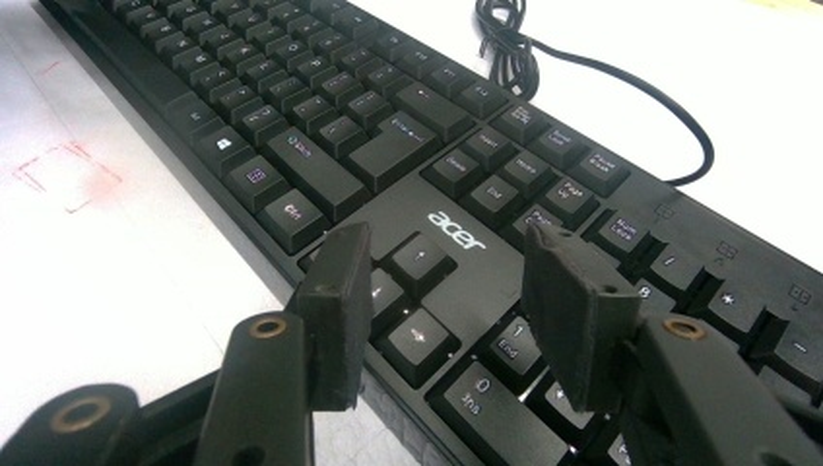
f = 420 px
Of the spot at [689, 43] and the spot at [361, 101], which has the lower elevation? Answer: spot at [689, 43]
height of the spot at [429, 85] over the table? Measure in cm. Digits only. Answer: 2.0
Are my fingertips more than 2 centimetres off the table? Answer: Yes
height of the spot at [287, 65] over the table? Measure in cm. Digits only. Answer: 2.1
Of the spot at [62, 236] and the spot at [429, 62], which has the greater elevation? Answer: spot at [429, 62]
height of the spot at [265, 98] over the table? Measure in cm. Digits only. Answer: 1.8
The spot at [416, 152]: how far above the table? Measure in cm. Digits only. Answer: 2.2
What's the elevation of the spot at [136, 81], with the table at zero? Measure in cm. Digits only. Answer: 1.7
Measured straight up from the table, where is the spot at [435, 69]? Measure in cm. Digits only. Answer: 2.3
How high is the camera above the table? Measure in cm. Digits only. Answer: 13.5
